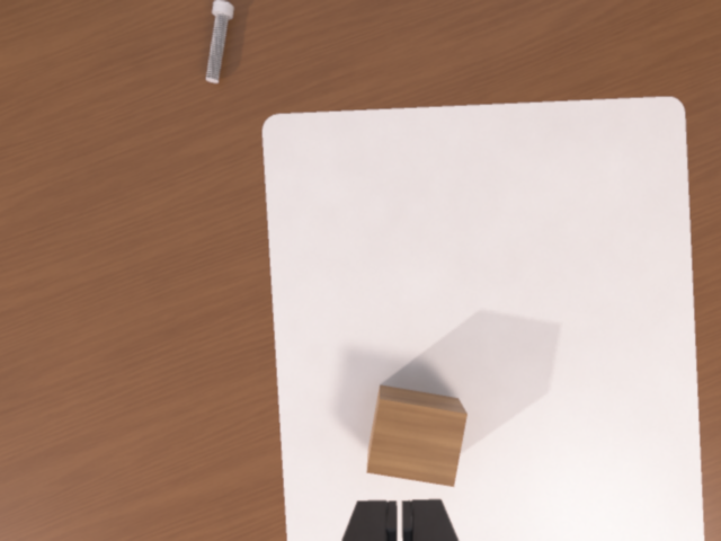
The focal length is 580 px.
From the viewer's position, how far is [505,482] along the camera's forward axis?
1.264 ft

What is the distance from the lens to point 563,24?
378 millimetres

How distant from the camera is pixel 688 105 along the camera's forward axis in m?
0.38

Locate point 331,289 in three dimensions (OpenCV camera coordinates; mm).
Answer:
(-19, 12, 387)

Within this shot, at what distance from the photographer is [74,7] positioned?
1.275ft

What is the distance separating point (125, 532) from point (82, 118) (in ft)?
0.89

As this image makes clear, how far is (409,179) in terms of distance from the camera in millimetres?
383

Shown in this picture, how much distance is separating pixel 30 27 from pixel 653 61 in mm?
407

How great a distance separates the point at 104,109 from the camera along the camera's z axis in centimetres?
38.9

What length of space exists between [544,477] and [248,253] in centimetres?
24.8

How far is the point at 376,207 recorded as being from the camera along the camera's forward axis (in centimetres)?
38.4

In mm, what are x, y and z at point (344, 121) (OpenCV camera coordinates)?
(-10, -98, 384)

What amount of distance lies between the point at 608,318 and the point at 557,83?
0.16 m

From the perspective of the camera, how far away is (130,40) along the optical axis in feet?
1.27
